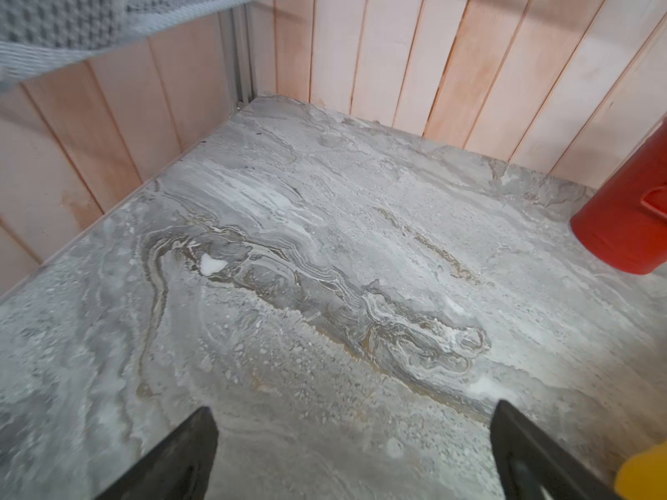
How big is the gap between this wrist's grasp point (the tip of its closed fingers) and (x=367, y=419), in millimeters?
90

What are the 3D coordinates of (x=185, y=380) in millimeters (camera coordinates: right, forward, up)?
(-89, 176, -74)

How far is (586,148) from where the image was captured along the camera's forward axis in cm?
35.2

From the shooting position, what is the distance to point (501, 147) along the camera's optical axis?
38.3cm

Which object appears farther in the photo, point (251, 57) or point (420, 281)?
point (251, 57)

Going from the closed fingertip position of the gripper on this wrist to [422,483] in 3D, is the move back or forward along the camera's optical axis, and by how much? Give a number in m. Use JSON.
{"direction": "forward", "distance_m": 0.058}

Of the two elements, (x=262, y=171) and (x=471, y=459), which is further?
(x=262, y=171)

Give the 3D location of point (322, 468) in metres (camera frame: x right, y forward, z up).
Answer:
(-0.005, 0.153, -0.112)

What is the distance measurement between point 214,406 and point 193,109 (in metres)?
0.348

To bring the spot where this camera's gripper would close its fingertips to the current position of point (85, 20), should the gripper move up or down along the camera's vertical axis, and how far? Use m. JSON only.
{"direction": "up", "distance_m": 0.150}

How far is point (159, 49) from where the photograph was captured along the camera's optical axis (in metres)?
0.315

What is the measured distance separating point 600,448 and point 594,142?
351 mm

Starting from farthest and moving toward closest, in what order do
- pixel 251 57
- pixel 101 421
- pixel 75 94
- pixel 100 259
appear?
pixel 251 57 → pixel 75 94 → pixel 100 259 → pixel 101 421

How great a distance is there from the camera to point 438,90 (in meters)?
0.367

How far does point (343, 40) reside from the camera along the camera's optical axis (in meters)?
0.368

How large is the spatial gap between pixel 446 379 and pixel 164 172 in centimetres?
31.4

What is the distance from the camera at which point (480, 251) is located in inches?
10.64

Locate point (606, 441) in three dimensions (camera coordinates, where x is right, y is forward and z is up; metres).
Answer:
(0.182, 0.171, -0.120)

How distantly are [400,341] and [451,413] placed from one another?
2.09 inches

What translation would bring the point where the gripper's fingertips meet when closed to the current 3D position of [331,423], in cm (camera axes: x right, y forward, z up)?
(-0.8, 7.3, -4.5)

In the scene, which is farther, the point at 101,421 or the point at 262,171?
the point at 262,171

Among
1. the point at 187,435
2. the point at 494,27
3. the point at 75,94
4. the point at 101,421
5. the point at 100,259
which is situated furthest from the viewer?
the point at 494,27

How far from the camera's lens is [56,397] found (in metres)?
0.165

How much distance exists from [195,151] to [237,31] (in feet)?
0.601

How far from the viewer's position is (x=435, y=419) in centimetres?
17.3

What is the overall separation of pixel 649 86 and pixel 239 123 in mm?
487

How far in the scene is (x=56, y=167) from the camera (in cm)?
26.0
